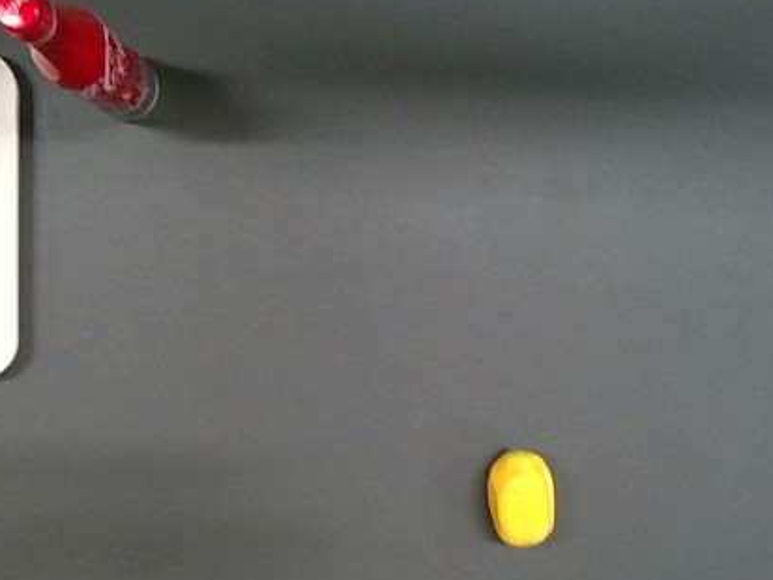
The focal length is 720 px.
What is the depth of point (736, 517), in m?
0.61
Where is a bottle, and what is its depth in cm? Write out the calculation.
Location: (79, 55)
Opposite edges: (49, 80), (100, 20)
Size in pixels = √((100 − 49)² + (80 − 20)²) = 79 px
Actual size ≈ 5.1 cm
Distance = focal length × actual size / size in pixels = 720 × 5.1 / 79 = 46.5 cm
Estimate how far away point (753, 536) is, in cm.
60.8
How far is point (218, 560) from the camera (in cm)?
62.6
